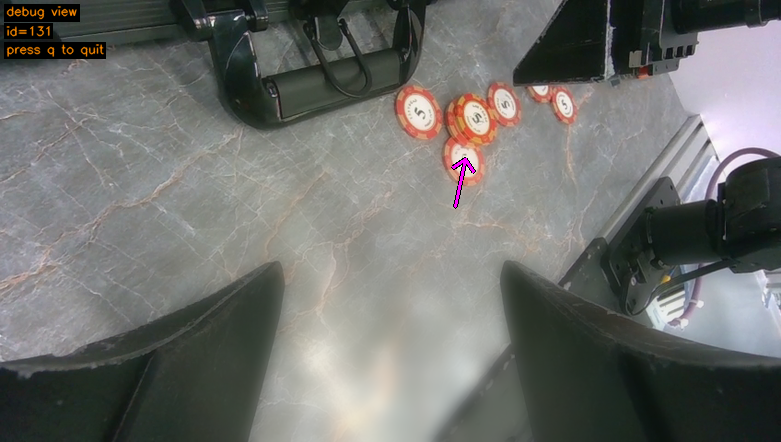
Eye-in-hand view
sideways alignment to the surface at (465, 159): 54 millimetres to the right.
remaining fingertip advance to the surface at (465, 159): 144 millimetres.
